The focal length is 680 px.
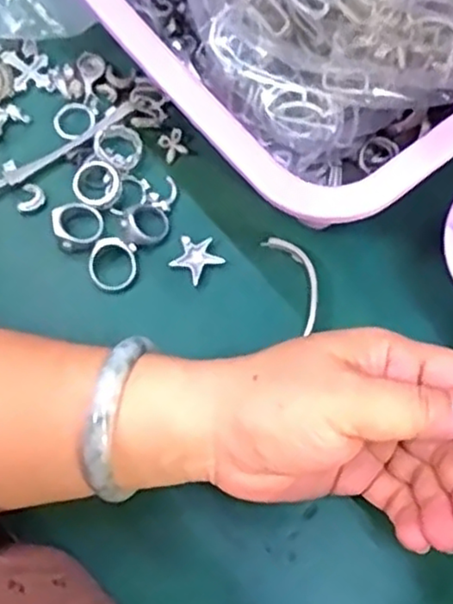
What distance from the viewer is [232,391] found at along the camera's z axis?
246 millimetres

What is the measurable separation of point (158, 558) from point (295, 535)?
0.211 feet

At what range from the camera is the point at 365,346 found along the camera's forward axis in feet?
0.837

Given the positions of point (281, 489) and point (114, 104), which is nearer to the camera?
point (281, 489)

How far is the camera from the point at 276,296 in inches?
13.46

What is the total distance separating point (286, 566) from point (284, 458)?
87 millimetres

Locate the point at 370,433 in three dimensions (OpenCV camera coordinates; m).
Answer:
(0.051, 0.047, 0.234)

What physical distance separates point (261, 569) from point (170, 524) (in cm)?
4.6

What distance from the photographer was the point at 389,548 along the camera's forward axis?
0.296m

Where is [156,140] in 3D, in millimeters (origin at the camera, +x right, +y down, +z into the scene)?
(-35, -81, 372)

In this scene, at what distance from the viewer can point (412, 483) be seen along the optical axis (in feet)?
0.874

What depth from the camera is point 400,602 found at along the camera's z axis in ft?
0.944

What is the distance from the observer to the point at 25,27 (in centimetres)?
39.0

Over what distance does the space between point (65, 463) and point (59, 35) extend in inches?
9.27

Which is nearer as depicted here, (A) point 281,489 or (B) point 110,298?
(A) point 281,489

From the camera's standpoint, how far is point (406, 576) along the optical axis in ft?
0.954

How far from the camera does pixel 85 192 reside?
14.15 inches

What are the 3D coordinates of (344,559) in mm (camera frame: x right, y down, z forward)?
(55, 119, 296)

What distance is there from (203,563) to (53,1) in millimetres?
299

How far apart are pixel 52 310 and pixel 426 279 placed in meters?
0.186
